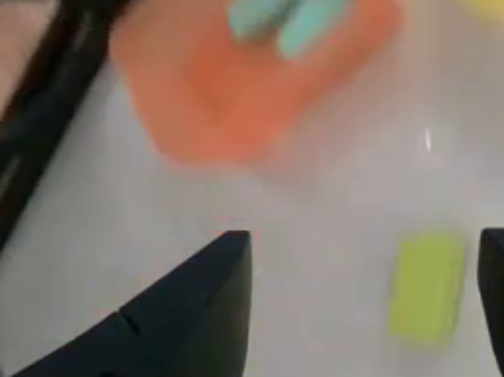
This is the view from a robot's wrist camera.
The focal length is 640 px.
In the real world, the longest dimension of the yellow-green block near 430,258 is about 6 centimetres.
Width-wise, the yellow-green block near 430,258 comes in at 4 centimetres.
